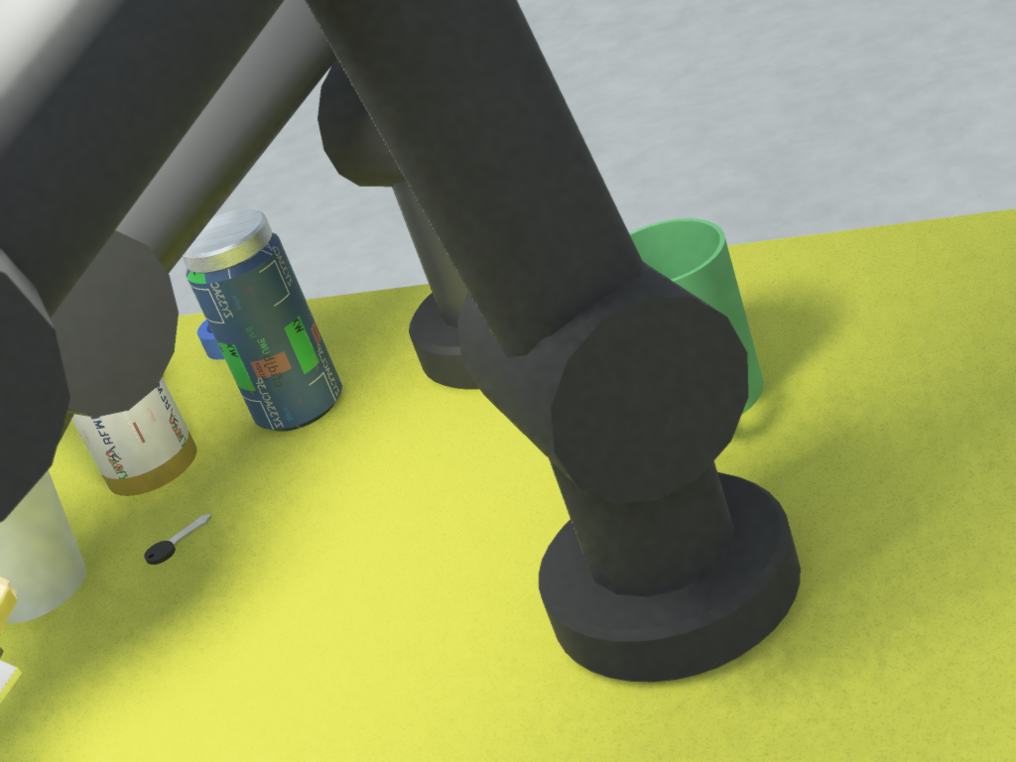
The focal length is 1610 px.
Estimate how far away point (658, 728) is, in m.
0.766
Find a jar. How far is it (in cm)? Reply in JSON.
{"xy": [262, 320], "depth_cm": 106.3}
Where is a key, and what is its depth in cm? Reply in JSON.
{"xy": [169, 547], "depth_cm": 102.9}
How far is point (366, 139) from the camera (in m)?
1.013
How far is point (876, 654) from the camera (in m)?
0.764
